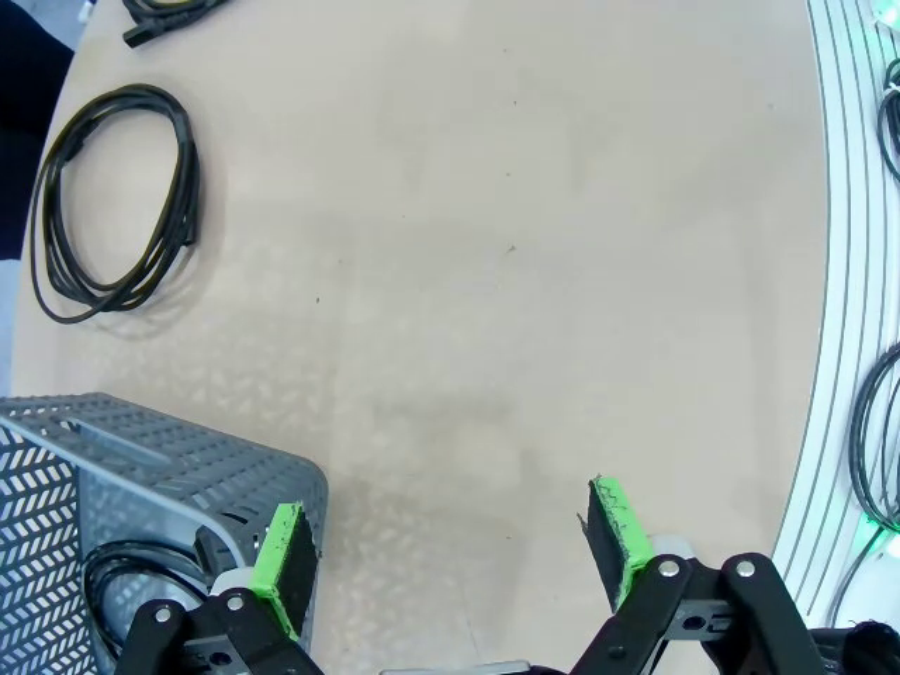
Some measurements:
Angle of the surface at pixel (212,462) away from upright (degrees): 4 degrees
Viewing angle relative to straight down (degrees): 4 degrees
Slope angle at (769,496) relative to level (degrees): 0 degrees
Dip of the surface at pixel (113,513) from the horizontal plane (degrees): 0 degrees
